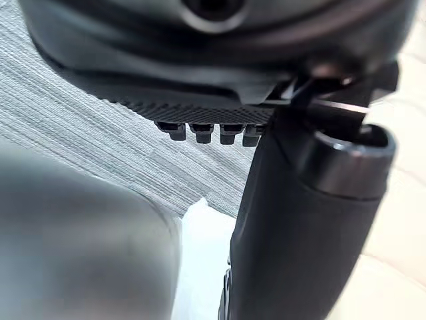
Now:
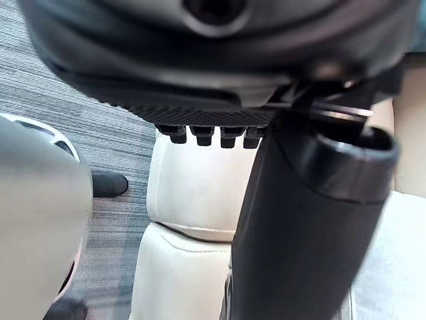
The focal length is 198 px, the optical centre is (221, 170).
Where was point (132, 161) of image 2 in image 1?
hidden
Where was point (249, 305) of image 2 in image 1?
on the gripper
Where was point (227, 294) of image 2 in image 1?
on the gripper
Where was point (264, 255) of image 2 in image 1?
on the gripper
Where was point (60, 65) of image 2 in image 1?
on the gripper
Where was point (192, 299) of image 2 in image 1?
out of view
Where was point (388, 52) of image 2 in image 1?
on the gripper
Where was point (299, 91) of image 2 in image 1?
on the gripper
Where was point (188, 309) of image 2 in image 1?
out of view
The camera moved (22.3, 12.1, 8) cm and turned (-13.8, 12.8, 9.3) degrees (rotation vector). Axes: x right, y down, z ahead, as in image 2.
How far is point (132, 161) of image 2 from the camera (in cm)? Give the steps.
Match in image 1: hidden, so can't triangulate
Depth by eye ≈ 60.9 cm
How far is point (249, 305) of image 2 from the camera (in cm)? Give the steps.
Match in image 1: it moves with the camera, so can't triangulate
Depth by eye ≈ 7.0 cm
